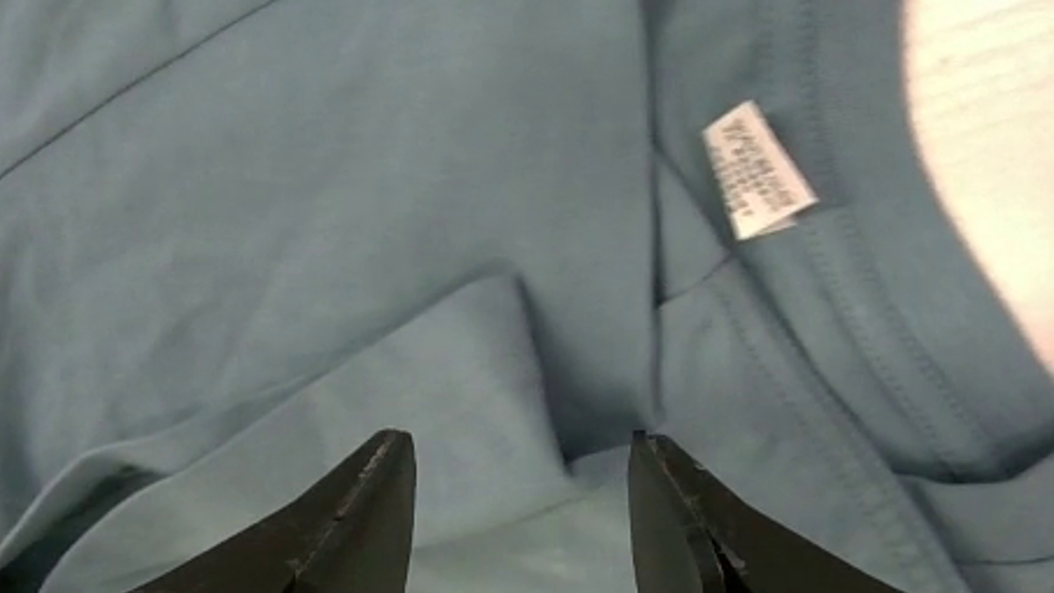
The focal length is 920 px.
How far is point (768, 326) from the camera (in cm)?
20.8
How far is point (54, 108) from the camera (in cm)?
23.6
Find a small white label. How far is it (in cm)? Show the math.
Pixel: (766, 189)
Endpoints: (714, 121), (783, 226)
Span in pixels = sqrt((783 - 714)**2 + (226 - 121)**2) = 126 px
True span ~ 2.7 cm
Depth = focal length * true span / span in pixels = 920 * 2.7 / 126 = 19.7 cm
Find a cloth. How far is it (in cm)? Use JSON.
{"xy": [243, 117], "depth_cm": 22.7}
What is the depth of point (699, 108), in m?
0.200
